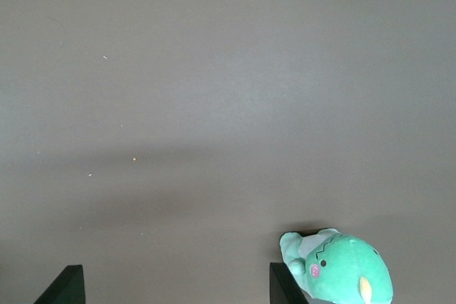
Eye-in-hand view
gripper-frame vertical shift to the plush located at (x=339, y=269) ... Down 11 cm.
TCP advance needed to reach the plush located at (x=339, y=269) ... 21 cm.
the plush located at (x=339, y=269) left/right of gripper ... Right.
